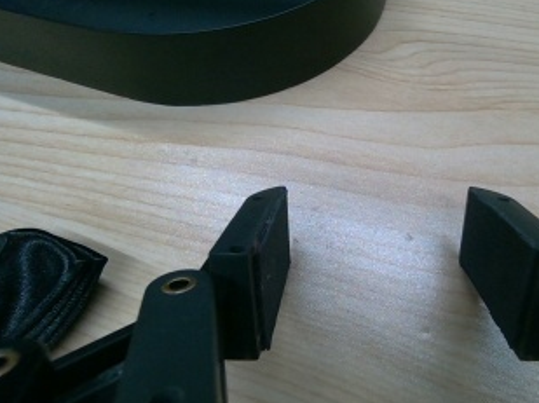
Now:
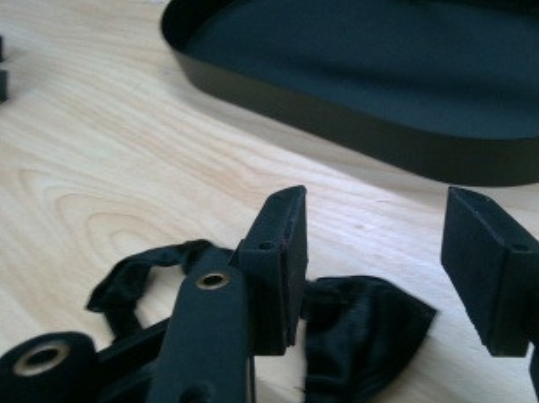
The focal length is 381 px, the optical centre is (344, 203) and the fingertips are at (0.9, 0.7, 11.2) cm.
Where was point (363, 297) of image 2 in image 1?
[1, 257]
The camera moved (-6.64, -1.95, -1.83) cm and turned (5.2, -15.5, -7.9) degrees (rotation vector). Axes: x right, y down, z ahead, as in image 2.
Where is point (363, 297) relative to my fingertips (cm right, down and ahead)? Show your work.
Match in image 1: (1, 257)
Lens distortion: small
Without the rotation = (1, 257) rotated by (-5.2, 15.5, 7.9) degrees = (146, 247)
Disparity in x = 146 - 363 = -217 px
Pixels from centre = 146 - 344 = -198 px
Depth = (focal length * move right - pixels from centre * move ahead) / disparity = (381 * (-6.64) - (-198) * (-1.83)) / (-217) = (-2529.84 - 362.34) / (-217) = -2892.18 / (-217) = 13.3 cm
Right of the camera = (x - centre x) * depth / focal length = (363 - 344) * 13.3 / 381 = 0.7 cm
Down from the camera = (y - centre y) * depth / focal length = (297 - 203) * 13.3 / 381 = 3.3 cm
Offset = (right, down, depth) - fingertips = (0.7, 3.3, 13.3) - (0.9, 0.7, 11.2) = (-0.2, 2.6, 2.1) cm
Would the fingertips close on that exact spot? no
